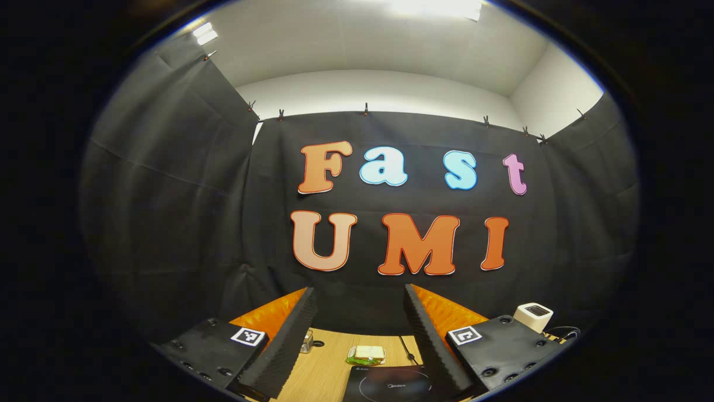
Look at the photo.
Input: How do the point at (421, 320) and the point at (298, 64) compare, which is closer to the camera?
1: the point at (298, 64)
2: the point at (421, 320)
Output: 2: the point at (421, 320)
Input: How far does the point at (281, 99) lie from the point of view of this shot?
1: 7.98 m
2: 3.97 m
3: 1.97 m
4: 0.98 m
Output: 3: 1.97 m
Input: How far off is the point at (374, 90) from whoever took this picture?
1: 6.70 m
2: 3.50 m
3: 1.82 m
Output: 3: 1.82 m
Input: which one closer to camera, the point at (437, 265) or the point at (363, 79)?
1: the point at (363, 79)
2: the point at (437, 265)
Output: 2: the point at (437, 265)
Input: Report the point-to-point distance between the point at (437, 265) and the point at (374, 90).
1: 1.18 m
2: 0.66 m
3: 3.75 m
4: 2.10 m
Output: 4: 2.10 m
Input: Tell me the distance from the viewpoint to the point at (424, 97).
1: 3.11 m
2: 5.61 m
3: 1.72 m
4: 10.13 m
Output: 3: 1.72 m
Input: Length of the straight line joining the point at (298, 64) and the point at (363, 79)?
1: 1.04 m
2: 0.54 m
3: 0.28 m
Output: 1: 1.04 m
